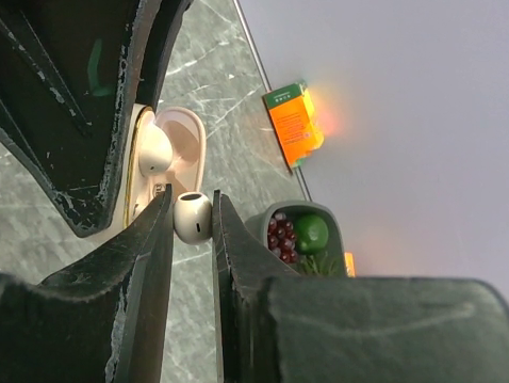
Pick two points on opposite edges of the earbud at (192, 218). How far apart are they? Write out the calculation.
Actual size: about 1.8 cm
Edges: (192, 192), (192, 244)
Size in the image = 244 - 192 = 52 px
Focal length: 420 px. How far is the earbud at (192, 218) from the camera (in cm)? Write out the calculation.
Depth = focal length * actual size / size in the image = 420 * 1.8 / 52 = 14.5 cm
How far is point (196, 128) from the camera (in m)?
0.16
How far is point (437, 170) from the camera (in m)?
0.71
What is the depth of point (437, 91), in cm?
67.2
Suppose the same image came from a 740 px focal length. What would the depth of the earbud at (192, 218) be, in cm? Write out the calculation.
Depth = focal length * actual size / size in the image = 740 * 1.8 / 52 = 25.6 cm
